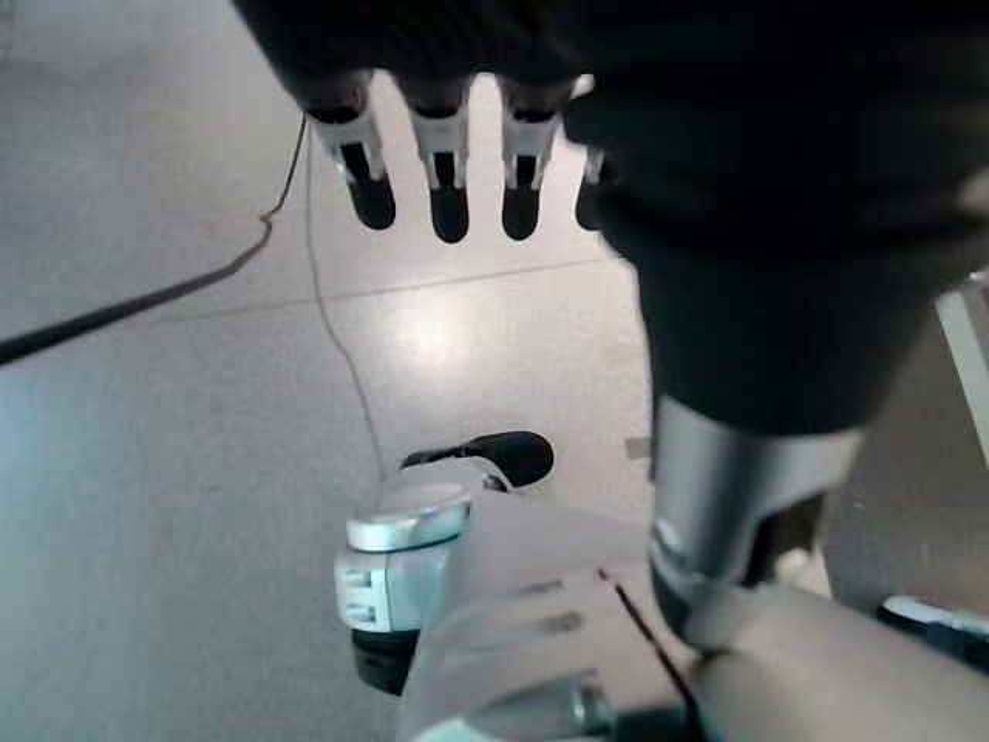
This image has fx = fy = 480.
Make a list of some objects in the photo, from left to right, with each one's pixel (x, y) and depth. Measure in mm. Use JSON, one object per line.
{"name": "black plastic object", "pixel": [373, 201], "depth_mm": 172}
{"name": "black plastic object", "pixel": [450, 218], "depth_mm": 205}
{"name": "black plastic object", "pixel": [521, 204], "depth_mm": 194}
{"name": "black plastic object", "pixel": [526, 458], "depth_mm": 599}

